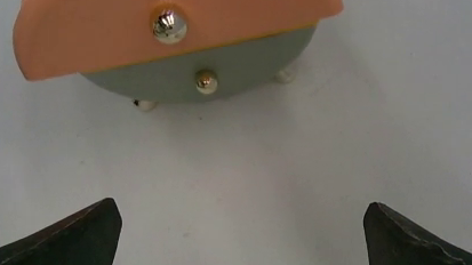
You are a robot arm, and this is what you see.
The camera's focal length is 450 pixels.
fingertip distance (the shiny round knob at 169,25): 15.0 centimetres
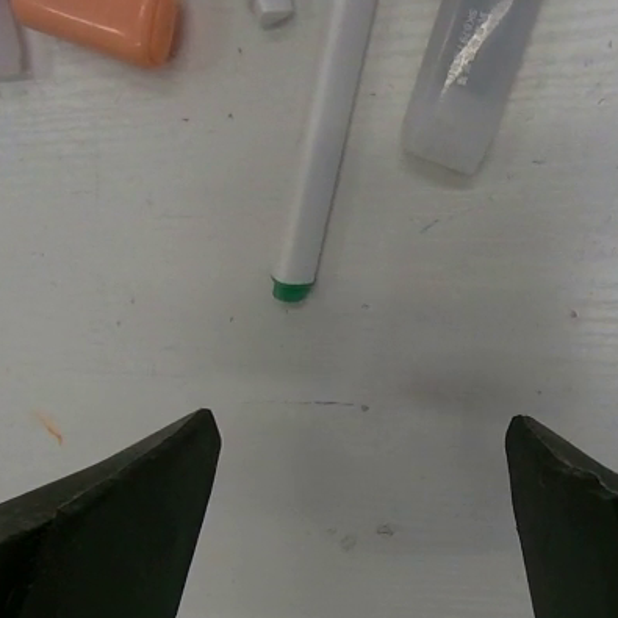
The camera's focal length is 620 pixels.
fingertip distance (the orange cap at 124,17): 12.3 centimetres
